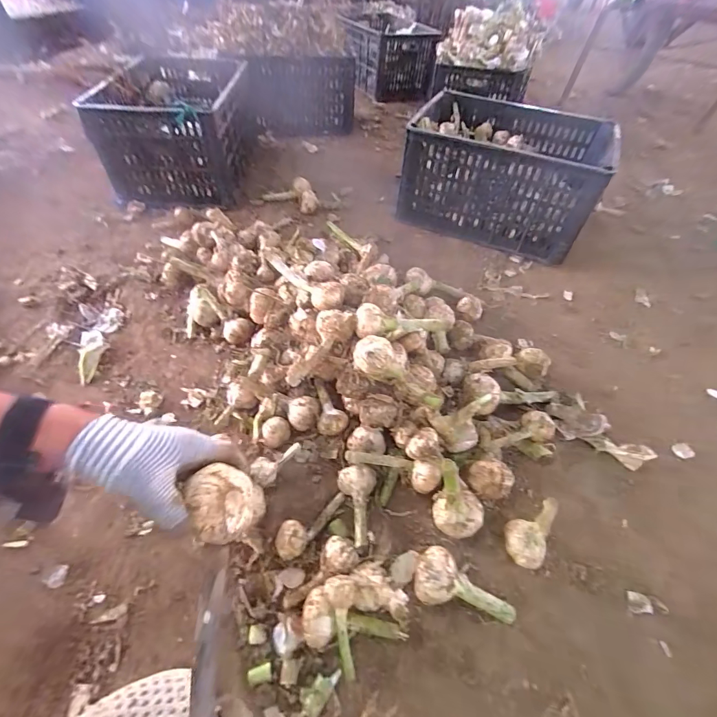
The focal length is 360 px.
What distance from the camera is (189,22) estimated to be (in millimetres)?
1765

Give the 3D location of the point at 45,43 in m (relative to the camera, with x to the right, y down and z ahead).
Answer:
(-1.463, -1.472, 1.688)

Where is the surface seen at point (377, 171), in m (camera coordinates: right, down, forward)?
(0.060, -0.588, 1.132)

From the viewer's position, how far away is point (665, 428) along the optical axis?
1.967 ft

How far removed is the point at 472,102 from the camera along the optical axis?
89.0cm

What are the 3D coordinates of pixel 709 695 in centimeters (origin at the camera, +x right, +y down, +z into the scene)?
(37.8, 36.3, 38.9)

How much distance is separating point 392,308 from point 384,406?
148mm

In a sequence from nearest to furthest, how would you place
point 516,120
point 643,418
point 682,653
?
point 682,653 < point 643,418 < point 516,120

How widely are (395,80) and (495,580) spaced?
1.72m

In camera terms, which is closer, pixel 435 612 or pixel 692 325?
pixel 435 612

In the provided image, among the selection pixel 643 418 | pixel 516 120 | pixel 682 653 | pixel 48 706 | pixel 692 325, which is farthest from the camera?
pixel 516 120

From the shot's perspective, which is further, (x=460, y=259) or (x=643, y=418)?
(x=460, y=259)

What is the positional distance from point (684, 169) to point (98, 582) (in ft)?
6.42

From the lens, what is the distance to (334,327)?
50.4 centimetres

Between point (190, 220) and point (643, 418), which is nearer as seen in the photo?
point (643, 418)

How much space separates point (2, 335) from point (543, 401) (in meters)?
0.96

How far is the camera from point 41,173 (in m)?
1.00

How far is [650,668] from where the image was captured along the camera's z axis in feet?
1.30

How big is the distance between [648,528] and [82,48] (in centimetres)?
261.2

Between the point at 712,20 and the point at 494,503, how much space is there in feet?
7.00

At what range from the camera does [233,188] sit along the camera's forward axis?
878mm

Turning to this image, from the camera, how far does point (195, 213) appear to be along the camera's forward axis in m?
0.84

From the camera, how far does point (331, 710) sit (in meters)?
0.36
